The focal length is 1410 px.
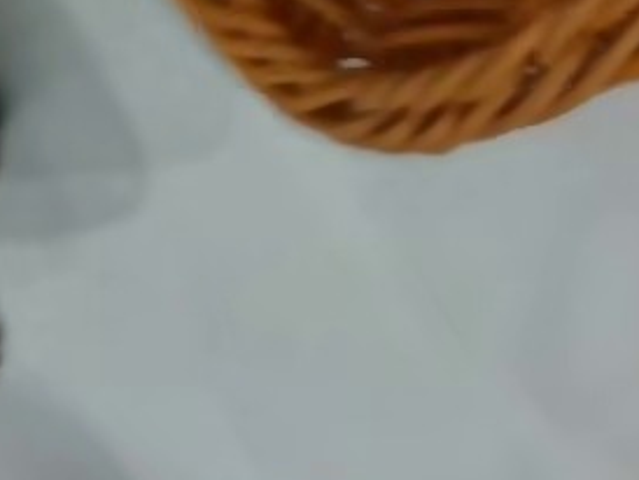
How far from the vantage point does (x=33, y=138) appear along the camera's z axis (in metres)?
0.45

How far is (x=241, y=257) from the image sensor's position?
0.43m

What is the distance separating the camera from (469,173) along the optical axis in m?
0.36

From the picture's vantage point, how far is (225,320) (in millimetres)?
462

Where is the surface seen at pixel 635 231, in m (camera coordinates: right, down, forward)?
(0.075, -0.002, 0.348)

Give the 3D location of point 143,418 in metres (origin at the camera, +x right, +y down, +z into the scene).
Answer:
(-0.066, 0.068, 0.533)

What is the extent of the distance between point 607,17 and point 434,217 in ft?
0.57

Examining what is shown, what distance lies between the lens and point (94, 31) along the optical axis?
398 mm

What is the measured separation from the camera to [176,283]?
1.514 feet

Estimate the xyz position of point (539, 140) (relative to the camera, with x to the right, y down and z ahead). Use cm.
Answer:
(5.2, -2.4, 34.5)

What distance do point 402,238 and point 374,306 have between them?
0.03m

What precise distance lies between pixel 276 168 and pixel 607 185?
97 millimetres

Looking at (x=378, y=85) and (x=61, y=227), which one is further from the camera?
(x=61, y=227)

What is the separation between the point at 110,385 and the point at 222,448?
4.9 centimetres

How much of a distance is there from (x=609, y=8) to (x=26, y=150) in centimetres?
28.1

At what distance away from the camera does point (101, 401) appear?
0.54m

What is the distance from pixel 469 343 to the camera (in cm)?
40.6

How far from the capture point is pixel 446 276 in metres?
0.39

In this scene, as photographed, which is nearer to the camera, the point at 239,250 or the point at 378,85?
the point at 378,85

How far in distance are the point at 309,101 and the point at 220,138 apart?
0.17 m

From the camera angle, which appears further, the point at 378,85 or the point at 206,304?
the point at 206,304
